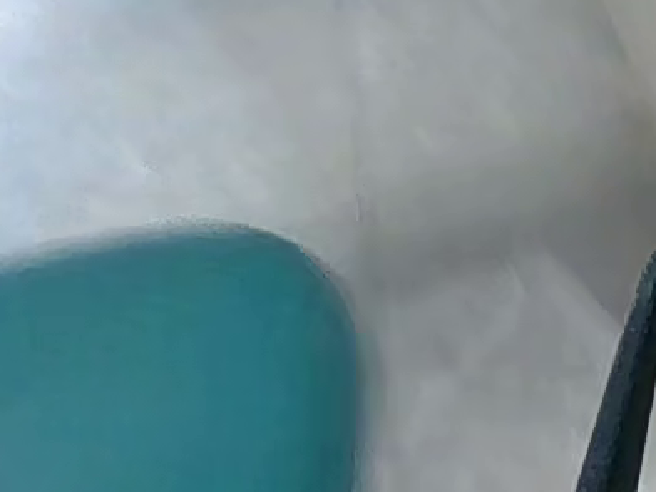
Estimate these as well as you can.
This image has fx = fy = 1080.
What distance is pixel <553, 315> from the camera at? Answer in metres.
It's roughly 1.088 m from the lens.
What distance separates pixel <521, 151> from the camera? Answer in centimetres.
Estimated at 128.2 cm.
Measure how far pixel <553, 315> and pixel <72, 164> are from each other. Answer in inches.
Best guess: 31.7 in.
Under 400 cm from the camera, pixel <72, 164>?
yes
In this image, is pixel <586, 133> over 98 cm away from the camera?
yes
